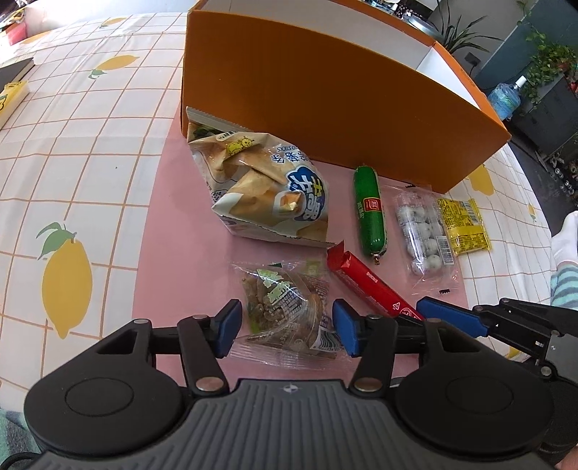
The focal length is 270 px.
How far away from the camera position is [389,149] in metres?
0.22

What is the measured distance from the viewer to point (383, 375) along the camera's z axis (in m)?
0.06

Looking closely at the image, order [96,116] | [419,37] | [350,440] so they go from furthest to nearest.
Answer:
[419,37]
[96,116]
[350,440]

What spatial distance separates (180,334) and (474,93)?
35.1 cm

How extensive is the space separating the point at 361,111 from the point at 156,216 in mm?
167

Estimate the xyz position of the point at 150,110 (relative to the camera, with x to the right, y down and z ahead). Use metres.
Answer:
(-0.132, -0.123, 0.206)

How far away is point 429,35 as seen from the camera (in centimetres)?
102.3

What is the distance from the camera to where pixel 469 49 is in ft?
4.66

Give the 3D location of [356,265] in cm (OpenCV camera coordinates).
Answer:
(4.4, 1.6, 17.8)

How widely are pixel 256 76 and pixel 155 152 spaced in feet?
0.34

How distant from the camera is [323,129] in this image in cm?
19.8

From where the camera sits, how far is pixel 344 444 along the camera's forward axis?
0.04 metres

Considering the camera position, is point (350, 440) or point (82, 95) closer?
point (350, 440)

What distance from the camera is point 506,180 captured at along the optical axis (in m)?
0.38

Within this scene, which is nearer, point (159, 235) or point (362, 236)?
point (159, 235)

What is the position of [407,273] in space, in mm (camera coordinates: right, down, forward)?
(100, 27, 216)

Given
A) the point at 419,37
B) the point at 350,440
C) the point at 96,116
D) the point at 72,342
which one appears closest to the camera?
the point at 350,440

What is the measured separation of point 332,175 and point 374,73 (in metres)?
0.10

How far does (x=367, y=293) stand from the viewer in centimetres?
17.8

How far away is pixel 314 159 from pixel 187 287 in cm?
15.1

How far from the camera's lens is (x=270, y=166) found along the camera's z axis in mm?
145

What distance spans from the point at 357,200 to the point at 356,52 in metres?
0.12

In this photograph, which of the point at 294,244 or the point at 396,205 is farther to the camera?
the point at 396,205
